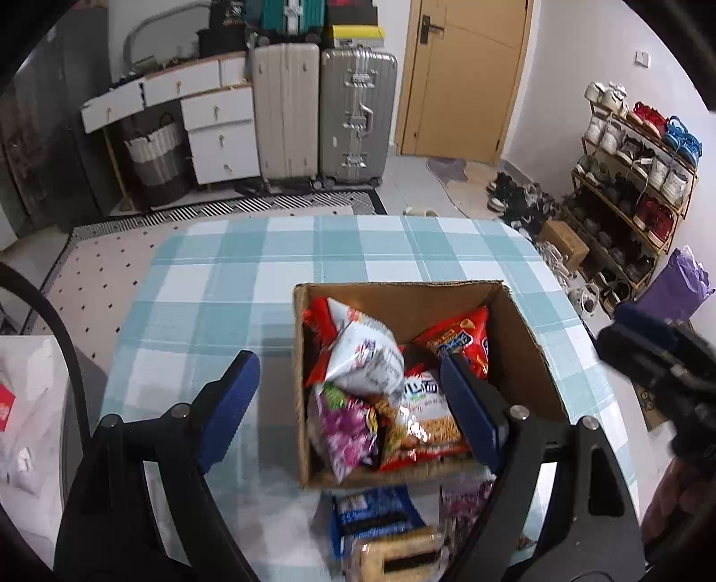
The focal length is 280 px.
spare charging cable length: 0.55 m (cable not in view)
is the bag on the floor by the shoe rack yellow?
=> No, it's purple
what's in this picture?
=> A gripper over a checked tablecloth with an open box of snack packets on it, with suitcases, a door and a full shoe rack in the background.
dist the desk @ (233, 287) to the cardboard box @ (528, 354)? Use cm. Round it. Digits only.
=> 40
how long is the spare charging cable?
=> 0.55 m
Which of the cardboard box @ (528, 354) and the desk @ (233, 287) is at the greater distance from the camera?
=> desk
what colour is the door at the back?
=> Light brown
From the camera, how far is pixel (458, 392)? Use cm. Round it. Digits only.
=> 10
